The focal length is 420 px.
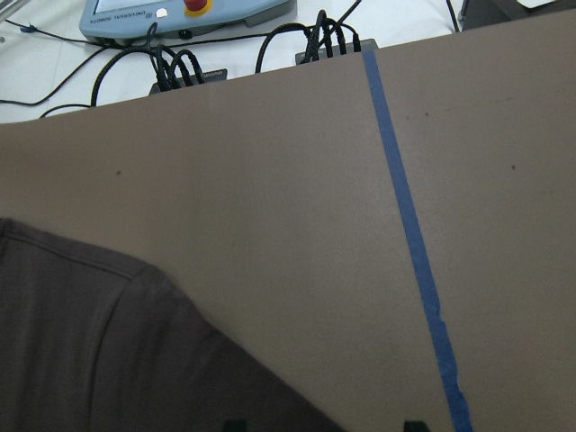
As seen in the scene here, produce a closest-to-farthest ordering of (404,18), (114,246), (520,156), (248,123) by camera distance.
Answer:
(520,156) → (114,246) → (248,123) → (404,18)

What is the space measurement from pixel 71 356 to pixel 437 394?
0.23 meters

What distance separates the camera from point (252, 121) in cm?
34.1

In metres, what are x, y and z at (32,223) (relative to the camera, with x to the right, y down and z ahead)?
(-0.204, 0.007, 0.331)

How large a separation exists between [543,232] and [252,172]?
0.659 ft

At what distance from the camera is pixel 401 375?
0.779ft

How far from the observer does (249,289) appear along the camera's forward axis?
0.906ft

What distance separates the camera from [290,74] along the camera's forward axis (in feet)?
1.17

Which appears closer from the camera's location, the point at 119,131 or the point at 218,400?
the point at 218,400

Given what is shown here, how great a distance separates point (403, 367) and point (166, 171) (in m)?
0.23

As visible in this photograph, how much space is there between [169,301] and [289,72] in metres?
0.21

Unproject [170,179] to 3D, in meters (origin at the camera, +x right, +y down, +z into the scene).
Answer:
(-0.093, -0.028, 0.328)

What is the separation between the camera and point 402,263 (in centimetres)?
26.7

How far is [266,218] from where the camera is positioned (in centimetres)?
29.8

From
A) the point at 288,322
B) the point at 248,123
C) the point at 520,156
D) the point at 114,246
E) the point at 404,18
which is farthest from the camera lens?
the point at 404,18

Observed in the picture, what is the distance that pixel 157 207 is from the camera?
31.8 centimetres

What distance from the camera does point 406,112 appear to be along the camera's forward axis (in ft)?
1.05

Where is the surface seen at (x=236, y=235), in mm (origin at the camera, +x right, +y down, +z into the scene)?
(-38, 15, 296)

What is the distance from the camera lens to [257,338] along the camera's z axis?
26.1 cm

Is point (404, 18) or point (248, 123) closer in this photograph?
point (248, 123)

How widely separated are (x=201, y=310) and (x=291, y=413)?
87 mm

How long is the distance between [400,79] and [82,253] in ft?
0.92

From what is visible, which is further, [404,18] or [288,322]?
[404,18]
